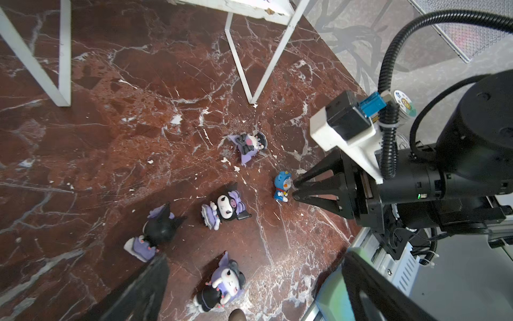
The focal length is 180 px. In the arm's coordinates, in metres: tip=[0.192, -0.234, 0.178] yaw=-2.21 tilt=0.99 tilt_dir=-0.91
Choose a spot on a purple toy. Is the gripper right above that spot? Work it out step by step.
Purple toy: pixel (221, 283)
Going straight down, the gripper lands at: (204, 261)
Error right in the picture ≈ 0.017 m
Error up in the picture ≈ -0.021 m
Picture right, in the arm's axes = (cos(yaw), sin(yaw)) = (cos(-2.21), sin(-2.21)) = (-0.597, -0.803)
Picture up, in the arm's axes = (-sin(yaw), cos(yaw)) = (0.803, -0.597)
Move = error right × picture right + error up × picture up = 0.017 × (-0.597, -0.803) + (-0.021) × (0.803, -0.597) = (-0.027, -0.001) m
New position = tip + move = (0.192, -0.234) + (-0.027, -0.001) = (0.165, -0.235) m
Distance to move = √((-0.027)² + (-0.001)²) = 0.027 m
Lined up (within 0.02 m)? 0.027 ≥ 0.02, so no
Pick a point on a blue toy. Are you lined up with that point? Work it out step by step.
Blue toy: pixel (282, 184)
Going straight down, the gripper lands at: (204, 261)
Error right in the picture ≈ 0.116 m
Error up in the picture ≈ 0.107 m
Picture right, in the arm's axes = (cos(yaw), sin(yaw)) = (cos(-2.21), sin(-2.21)) = (-0.597, -0.803)
Picture up, in the arm's axes = (-sin(yaw), cos(yaw)) = (0.803, -0.597)
Move = error right × picture right + error up × picture up = 0.116 × (-0.597, -0.803) + 0.107 × (0.803, -0.597) = (0.017, -0.157) m
New position = tip + move = (0.192, -0.234) + (0.017, -0.157) = (0.209, -0.391) m
Distance to move = √(0.017² + (-0.157)²) = 0.158 m
Lined up (within 0.02 m)? 0.158 ≥ 0.02, so no
